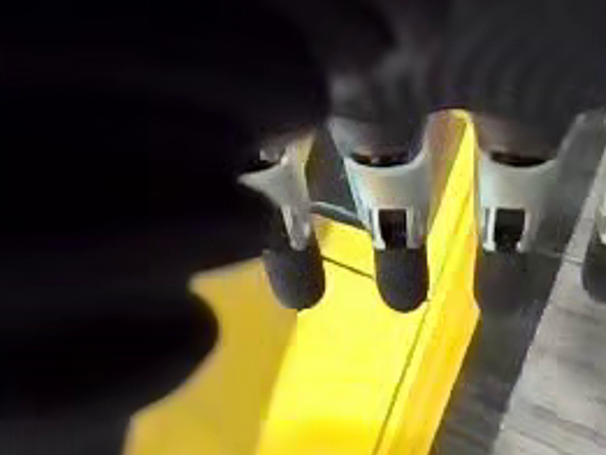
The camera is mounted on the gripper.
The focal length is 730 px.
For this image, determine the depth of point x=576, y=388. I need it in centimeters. Roughly 59.3 centimeters from the viewpoint.
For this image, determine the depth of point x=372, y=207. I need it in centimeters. Roughly 16.6 centimeters from the viewpoint.
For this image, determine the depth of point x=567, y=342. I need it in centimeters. Roughly 60.7 centimeters from the viewpoint.
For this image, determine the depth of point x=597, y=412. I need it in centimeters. Roughly 57.9 centimeters from the viewpoint.
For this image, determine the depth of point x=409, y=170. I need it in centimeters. Roughly 15.0 centimeters from the viewpoint.
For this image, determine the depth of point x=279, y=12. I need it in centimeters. Roughly 6.9 centimeters from the viewpoint.
